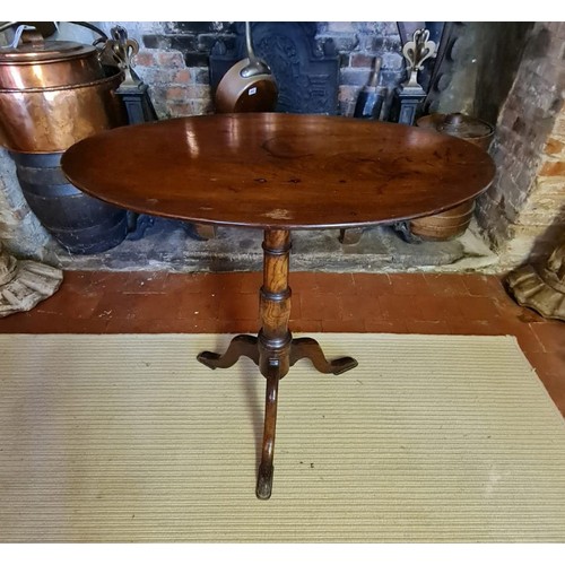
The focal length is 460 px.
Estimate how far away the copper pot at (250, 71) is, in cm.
186.3
